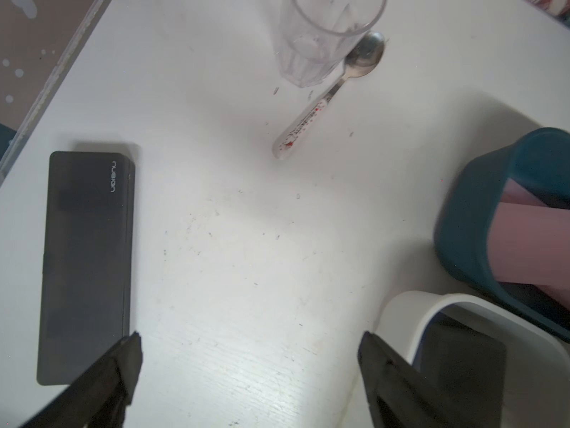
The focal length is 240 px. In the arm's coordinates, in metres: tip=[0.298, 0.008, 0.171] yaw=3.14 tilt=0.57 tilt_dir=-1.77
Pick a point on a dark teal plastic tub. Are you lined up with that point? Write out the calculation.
Dark teal plastic tub: at (529, 164)
Going straight down, the gripper lands at: (232, 274)
Gap right in the image ~ 0.328 m
Gap up in the image ~ 0.110 m
Image right, in the arm's axes = (cos(yaw), sin(yaw)) = (cos(3.14), sin(3.14)) = (-1.000, 0.002)
Image up, in the arm's axes = (-sin(yaw), cos(yaw)) = (-0.002, -1.000)
Move = gap right * image right + gap up * image up = 0.328 * (-1.000, 0.002) + 0.110 * (-0.002, -1.000) = (-0.328, -0.109) m
New position = tip + move = (0.298, 0.008) + (-0.328, -0.109) = (-0.030, -0.101) m
Distance to move = sqrt((-0.328)**2 + (-0.109)**2) = 0.346 m
Lined up (within 0.02 m)? 0.346 >= 0.02, so no
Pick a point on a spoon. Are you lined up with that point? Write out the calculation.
Spoon: at (362, 58)
Going straight down, the gripper lands at: (232, 274)
Gap right in the image ~ 0.145 m
Gap up in the image ~ 0.221 m
Image right, in the arm's axes = (cos(yaw), sin(yaw)) = (cos(3.14), sin(3.14)) = (-1.000, 0.002)
Image up, in the arm's axes = (-sin(yaw), cos(yaw)) = (-0.002, -1.000)
Move = gap right * image right + gap up * image up = 0.145 * (-1.000, 0.002) + 0.221 * (-0.002, -1.000) = (-0.145, -0.221) m
New position = tip + move = (0.298, 0.008) + (-0.145, -0.221) = (0.153, -0.213) m
Distance to move = sqrt((-0.145)**2 + (-0.221)**2) = 0.264 m
Lined up (within 0.02 m)? 0.264 >= 0.02, so no
